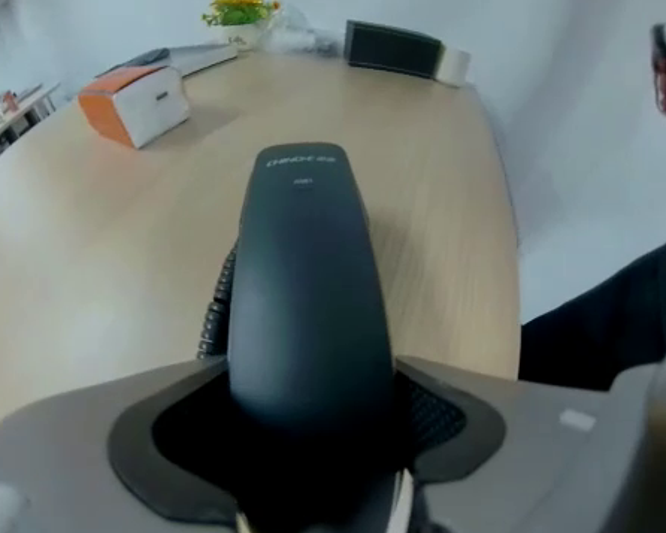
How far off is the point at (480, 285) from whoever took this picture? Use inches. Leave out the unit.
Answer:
6.3
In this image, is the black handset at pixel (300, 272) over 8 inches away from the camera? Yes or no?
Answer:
No
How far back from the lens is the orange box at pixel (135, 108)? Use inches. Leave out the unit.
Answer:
6.0
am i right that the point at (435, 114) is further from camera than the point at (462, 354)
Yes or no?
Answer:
Yes
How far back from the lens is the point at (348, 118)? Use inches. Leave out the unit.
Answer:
9.8
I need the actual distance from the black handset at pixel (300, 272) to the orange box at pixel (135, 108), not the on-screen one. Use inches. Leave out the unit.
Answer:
10.3
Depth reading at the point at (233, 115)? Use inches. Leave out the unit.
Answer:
9.0
